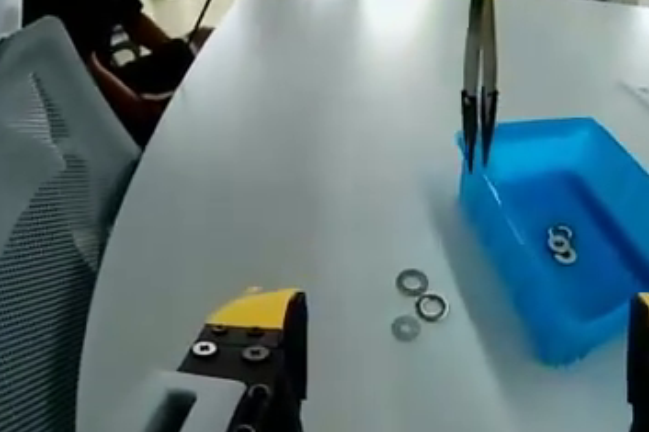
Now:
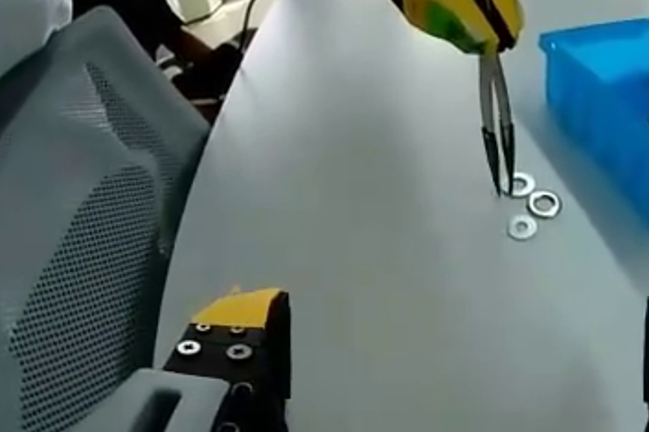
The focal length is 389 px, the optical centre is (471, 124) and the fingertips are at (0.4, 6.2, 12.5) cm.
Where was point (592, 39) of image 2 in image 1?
[515, 137]
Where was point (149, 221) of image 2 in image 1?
[82, 237]
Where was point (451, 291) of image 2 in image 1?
[334, 378]
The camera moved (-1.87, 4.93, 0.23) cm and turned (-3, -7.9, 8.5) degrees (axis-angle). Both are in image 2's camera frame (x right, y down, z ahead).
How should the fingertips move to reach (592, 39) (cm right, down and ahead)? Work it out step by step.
Same point in image 1: (515, 137)
Lens distortion: small
Corrected for the turn = (515, 137) rotated by (3, 7.9, -8.5) degrees = (570, 106)
Parallax in y = 106 - 39 = 67 px
Pixels from centre = 106 - 124 = -18 px
Depth = (focal length * move down - pixels from centre * move ahead) / parallax = (389 * 4.93 - (-18) * 0.23) / 67 = (1917.77 - (-4.14)) / 67 = 1921.91 / 67 = 28.7 cm
Right of the camera ≈ 9.4 cm
Down from the camera ≈ -6.6 cm
From the fingertips = (right, down, depth) - fingertips = (9.4, -6.6, 28.7) - (0.4, 6.2, 12.5) = (9.0, -12.8, 16.2) cm
Between the fingers? no
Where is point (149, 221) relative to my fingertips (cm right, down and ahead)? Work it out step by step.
Same point in image 1: (82, 237)
Lens distortion: too large to triangulate
Depth ≈ 19.8 cm
Right of the camera ≈ -22.6 cm
Down from the camera ≈ 6.9 cm
From the fingertips = (right, down, depth) - fingertips = (-22.6, 6.9, 19.8) - (0.4, 6.2, 12.5) = (-23.0, 0.7, 7.3) cm
Between the fingers? no
